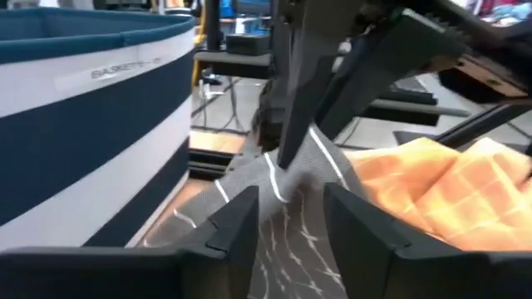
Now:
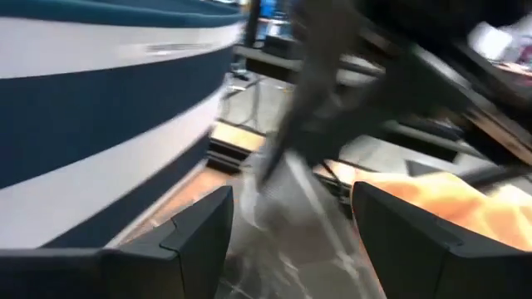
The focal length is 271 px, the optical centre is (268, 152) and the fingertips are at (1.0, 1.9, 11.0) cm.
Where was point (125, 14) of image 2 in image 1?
[60, 45]
